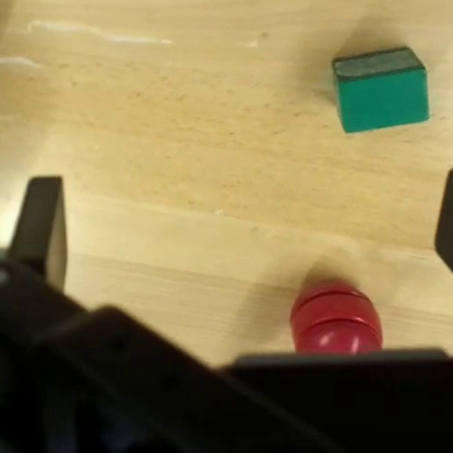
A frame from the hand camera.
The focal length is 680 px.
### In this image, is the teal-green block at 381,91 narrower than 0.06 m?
yes

